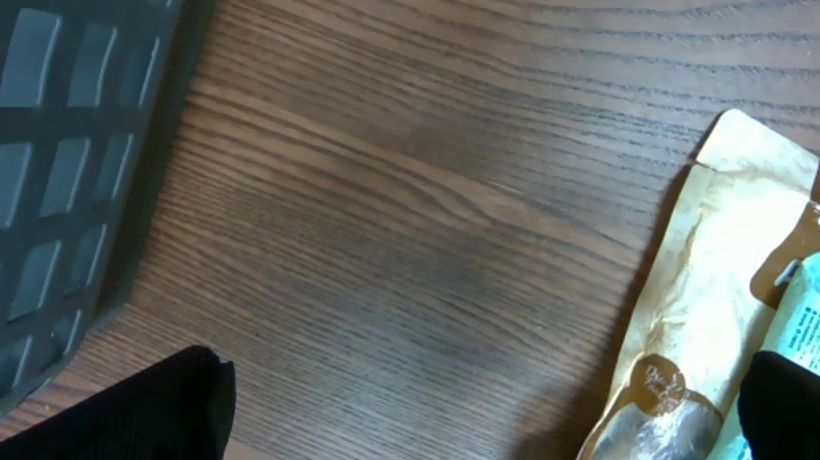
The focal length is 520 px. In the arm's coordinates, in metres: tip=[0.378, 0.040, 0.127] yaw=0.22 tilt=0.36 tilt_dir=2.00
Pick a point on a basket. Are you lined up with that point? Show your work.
Basket: at (56, 96)
Going straight down, the gripper lands at: (496, 242)
Error right in the picture ≈ -0.121 m
Error up in the picture ≈ 0.056 m
Picture right, in the arm's axes = (cos(yaw), sin(yaw)) = (cos(0.22), sin(0.22)) = (0.976, 0.218)
Picture up, in the arm's axes = (-sin(yaw), cos(yaw)) = (-0.218, 0.976)
Move = error right × picture right + error up × picture up = -0.121 × (0.976, 0.218) + 0.056 × (-0.218, 0.976) = (-0.130, 0.028) m
Target = tip + move = (0.378, 0.040) + (-0.130, 0.028) = (0.248, 0.068) m
Length of the move = √((-0.130)² + 0.028²) = 0.133 m
Lined up (within 0.02 m)? 0.133 ≥ 0.02, so no
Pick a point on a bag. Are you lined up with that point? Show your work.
Bag: at (712, 273)
Going straight down, the gripper lands at: (496, 242)
Error right in the picture ≈ 0.084 m
Error up in the picture ≈ -0.006 m
Picture right, in the arm's axes = (cos(yaw), sin(yaw)) = (cos(0.22), sin(0.22)) = (0.976, 0.218)
Picture up, in the arm's axes = (-sin(yaw), cos(yaw)) = (-0.218, 0.976)
Move = error right × picture right + error up × picture up = 0.084 × (0.976, 0.218) + (-0.006) × (-0.218, 0.976) = (0.083, 0.012) m
Target = tip + move = (0.378, 0.040) + (0.083, 0.012) = (0.461, 0.052) m
Length of the move = √(0.083² + 0.012²) = 0.084 m
Lined up (within 0.02 m)? 0.084 ≥ 0.02, so no
